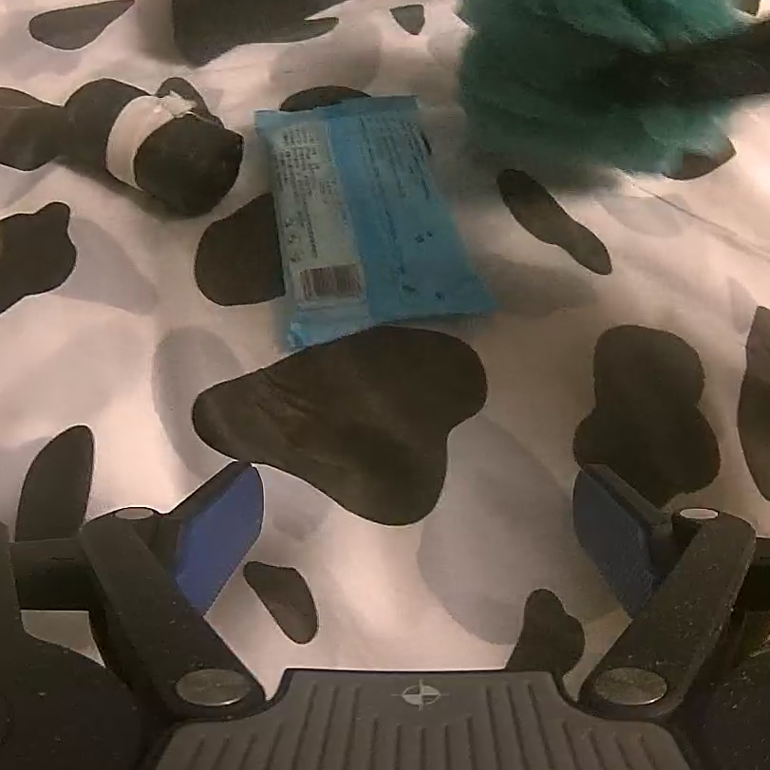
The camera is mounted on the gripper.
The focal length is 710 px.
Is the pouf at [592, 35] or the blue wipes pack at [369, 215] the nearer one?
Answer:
The pouf.
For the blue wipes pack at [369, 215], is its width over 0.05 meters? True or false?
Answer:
True.
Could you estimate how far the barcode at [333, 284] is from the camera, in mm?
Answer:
272 millimeters.
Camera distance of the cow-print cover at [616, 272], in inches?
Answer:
11.9 inches.
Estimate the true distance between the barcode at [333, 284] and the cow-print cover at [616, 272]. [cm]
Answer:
12.4 centimeters.
